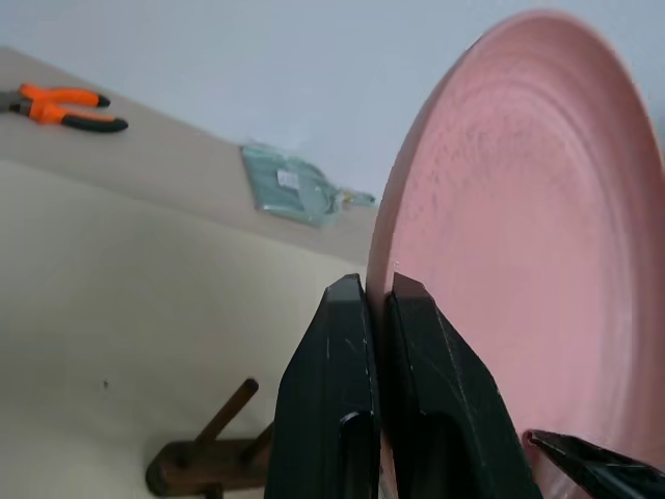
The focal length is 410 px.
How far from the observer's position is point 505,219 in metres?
0.16

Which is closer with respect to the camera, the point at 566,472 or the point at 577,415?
the point at 566,472

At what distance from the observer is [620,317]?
0.667ft

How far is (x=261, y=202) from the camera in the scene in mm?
502

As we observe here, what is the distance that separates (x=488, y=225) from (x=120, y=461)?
8.64 inches

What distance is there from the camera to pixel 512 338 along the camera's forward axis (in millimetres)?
156

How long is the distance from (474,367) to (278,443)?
33 mm

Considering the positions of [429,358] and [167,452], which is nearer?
[429,358]

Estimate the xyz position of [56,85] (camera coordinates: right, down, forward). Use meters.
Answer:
(-0.292, -0.176, 0.432)

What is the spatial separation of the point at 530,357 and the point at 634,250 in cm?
9.4

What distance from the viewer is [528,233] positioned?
0.17 meters

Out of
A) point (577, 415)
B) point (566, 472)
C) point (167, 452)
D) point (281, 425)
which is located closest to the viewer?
point (281, 425)

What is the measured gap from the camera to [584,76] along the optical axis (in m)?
0.17

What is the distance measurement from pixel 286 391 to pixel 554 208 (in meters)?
0.16

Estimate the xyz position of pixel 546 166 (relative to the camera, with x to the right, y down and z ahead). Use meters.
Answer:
(0.090, -0.036, 0.173)

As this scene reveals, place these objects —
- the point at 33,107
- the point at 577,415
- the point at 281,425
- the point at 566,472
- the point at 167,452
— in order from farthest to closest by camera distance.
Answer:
the point at 33,107
the point at 167,452
the point at 577,415
the point at 566,472
the point at 281,425

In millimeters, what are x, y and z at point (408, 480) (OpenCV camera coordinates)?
(13, 38, 67)

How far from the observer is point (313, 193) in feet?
1.87

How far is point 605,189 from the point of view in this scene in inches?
7.71

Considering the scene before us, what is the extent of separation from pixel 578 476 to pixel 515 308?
0.200 feet

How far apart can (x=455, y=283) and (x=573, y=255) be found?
8.8cm

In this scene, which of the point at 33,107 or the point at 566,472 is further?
the point at 33,107

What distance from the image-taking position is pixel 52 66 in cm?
44.9
